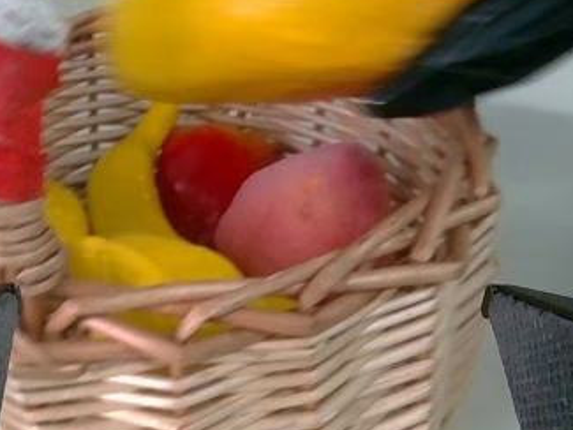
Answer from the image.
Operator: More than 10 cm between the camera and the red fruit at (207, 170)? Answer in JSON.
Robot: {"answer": true}
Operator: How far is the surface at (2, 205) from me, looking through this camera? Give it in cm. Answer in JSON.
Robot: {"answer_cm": 12.3}
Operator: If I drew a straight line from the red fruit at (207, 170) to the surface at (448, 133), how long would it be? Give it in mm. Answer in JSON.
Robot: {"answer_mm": 107}
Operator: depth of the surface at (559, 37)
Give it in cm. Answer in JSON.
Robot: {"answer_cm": 16.0}
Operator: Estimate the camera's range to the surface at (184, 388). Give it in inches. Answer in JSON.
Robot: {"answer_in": 5.7}
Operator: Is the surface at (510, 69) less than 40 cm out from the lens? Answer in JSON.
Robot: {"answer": true}
